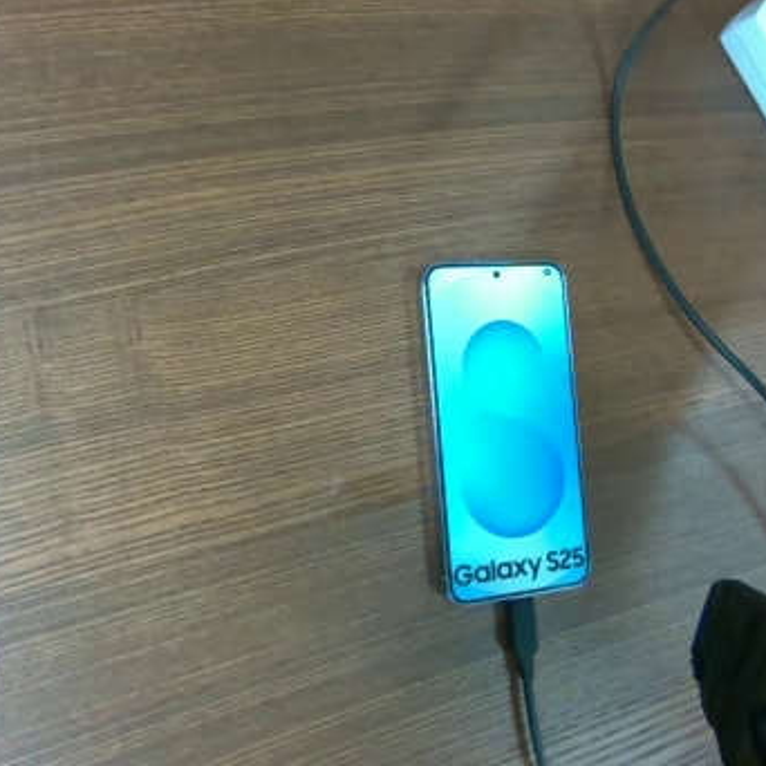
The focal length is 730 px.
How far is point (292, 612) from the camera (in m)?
0.293
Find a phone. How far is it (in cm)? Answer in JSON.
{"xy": [496, 305], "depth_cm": 32.4}
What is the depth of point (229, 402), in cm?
29.3
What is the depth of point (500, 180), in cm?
33.8
